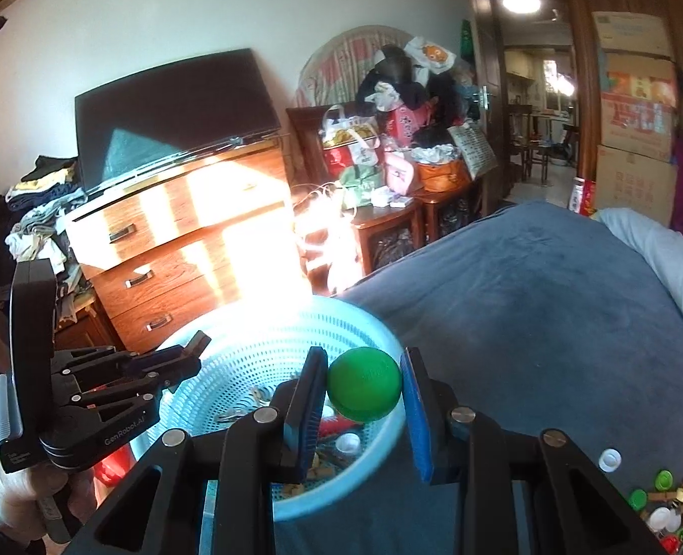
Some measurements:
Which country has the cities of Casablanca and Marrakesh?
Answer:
Morocco
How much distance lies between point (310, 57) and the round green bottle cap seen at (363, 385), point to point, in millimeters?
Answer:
1772
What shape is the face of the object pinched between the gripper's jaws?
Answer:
Round
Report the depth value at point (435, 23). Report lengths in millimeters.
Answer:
1706
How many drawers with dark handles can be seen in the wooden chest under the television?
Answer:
Three
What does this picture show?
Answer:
In a cluttered bedroom, a gripper holds up a green cap over a light blue plastic basket beside a bed with a dark blue-grey cover.
